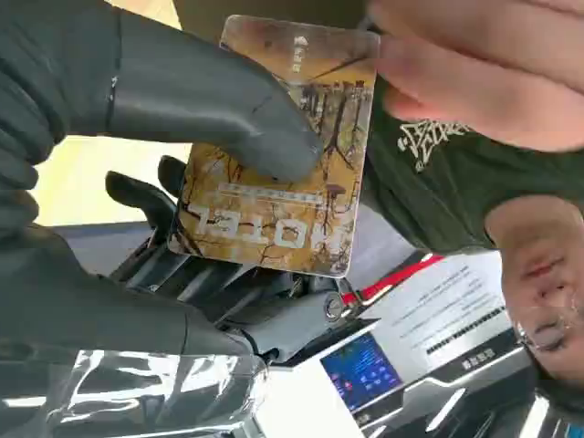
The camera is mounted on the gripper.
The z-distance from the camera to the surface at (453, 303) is 6.77m.
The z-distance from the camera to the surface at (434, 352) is 6.99m.
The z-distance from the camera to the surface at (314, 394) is 3.69m.
